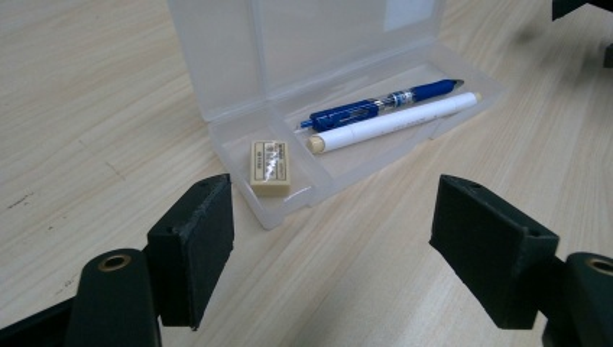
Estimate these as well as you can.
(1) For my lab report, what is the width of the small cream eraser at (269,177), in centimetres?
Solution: 2.2 cm.
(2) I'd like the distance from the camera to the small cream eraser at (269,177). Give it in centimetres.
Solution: 17.9 cm.
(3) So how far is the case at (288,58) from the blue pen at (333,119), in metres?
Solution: 0.049 m.
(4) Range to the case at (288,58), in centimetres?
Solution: 19.7 cm.
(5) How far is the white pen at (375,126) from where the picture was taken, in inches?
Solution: 8.4 in.
